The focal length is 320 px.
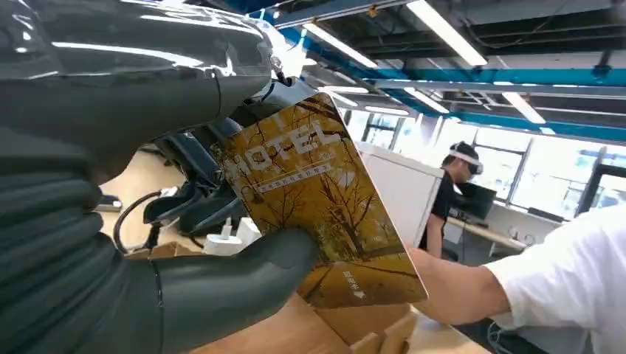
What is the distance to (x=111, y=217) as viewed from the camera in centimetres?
55.3

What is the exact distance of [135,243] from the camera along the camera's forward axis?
0.48 m

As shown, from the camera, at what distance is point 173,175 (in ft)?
3.35
